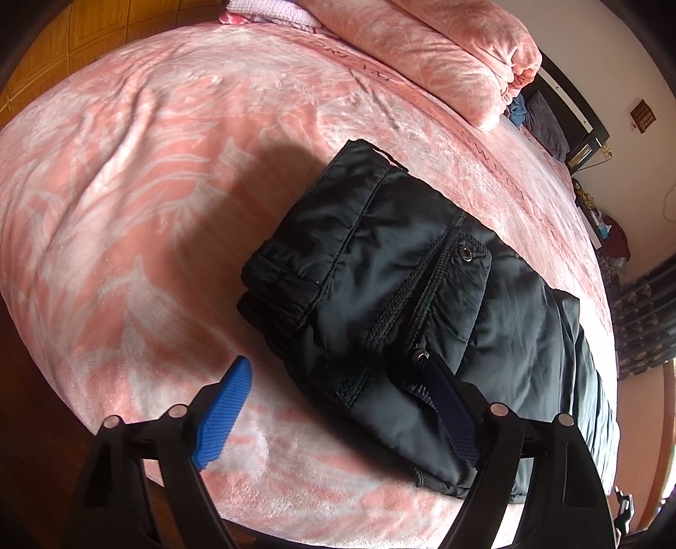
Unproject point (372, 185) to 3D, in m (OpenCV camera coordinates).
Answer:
(0.022, -0.064, 0.153)

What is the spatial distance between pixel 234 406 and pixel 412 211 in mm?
147

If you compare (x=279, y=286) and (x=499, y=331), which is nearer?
(x=279, y=286)

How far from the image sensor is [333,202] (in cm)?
13.8

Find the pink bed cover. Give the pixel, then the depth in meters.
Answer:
[140, 202], 0.132 meters

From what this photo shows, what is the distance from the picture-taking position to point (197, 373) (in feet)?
0.374

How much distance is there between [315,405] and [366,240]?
9.3 cm

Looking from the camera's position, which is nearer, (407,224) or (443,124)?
(407,224)

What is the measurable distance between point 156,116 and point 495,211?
42.1 cm

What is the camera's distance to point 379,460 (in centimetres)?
12.4

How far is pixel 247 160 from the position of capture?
17.7 cm

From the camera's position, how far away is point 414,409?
0.118m

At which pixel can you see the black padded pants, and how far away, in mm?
(402,295), 137 mm

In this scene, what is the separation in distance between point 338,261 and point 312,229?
20mm

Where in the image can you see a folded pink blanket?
(430, 55)

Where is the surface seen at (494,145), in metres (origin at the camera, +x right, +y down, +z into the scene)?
(0.392, -0.355, 0.491)

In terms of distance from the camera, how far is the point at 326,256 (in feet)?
0.397

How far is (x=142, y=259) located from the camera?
0.122 metres

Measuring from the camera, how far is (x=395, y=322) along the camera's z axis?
0.131 meters

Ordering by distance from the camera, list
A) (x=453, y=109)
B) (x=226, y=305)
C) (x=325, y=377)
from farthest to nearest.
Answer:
(x=453, y=109), (x=226, y=305), (x=325, y=377)
